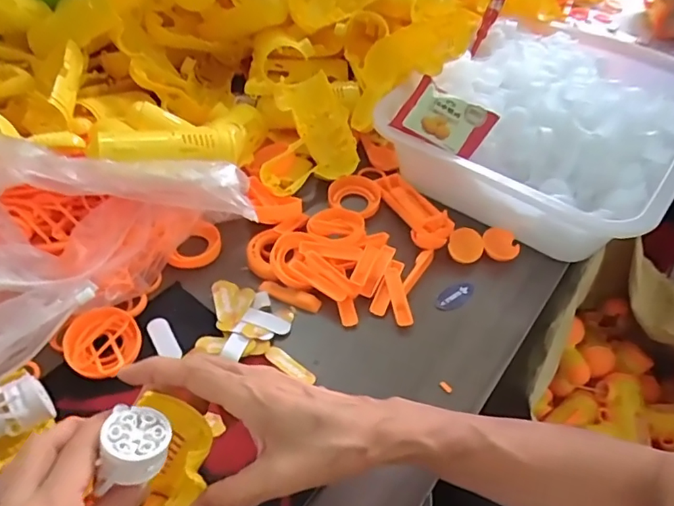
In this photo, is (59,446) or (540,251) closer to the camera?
(59,446)

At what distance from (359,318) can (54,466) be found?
0.269 meters

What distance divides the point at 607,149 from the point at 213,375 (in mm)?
442

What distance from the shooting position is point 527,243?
1.733 feet

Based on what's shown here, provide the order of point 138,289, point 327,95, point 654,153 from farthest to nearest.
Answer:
1. point 327,95
2. point 654,153
3. point 138,289

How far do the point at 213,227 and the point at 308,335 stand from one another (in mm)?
158

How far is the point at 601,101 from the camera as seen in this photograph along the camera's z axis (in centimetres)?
56.1

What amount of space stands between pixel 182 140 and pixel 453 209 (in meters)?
0.292

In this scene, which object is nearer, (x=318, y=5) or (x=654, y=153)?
(x=654, y=153)

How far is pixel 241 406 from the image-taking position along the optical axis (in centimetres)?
28.7

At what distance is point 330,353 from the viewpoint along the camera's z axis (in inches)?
17.56

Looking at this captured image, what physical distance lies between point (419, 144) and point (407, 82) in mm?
112

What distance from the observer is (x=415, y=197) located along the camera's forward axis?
55.9 cm

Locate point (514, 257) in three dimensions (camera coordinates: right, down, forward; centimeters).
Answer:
(17.8, 0.4, 51.1)

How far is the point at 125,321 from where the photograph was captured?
44.1 cm

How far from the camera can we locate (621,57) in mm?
679

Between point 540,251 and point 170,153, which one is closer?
point 170,153

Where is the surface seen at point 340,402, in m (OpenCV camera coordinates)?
(0.002, 0.090, 0.309)

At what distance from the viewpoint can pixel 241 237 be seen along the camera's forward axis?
52.9 centimetres

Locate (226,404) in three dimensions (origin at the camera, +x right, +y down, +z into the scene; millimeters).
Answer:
(-62, 85, 288)

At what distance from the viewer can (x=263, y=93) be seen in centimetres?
61.2

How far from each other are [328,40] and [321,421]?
51.2 cm

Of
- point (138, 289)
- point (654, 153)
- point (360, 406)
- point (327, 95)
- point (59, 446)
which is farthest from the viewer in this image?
point (327, 95)
